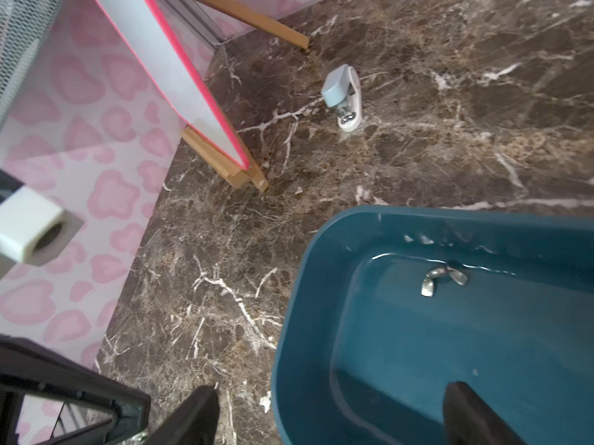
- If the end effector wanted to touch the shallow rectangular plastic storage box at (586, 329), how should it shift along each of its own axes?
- 15.5 centimetres to the right / 3.4 centimetres down / 6.9 centimetres forward
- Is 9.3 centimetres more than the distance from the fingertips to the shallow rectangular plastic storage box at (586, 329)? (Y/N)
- N
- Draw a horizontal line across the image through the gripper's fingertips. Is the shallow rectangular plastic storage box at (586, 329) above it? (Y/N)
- Y
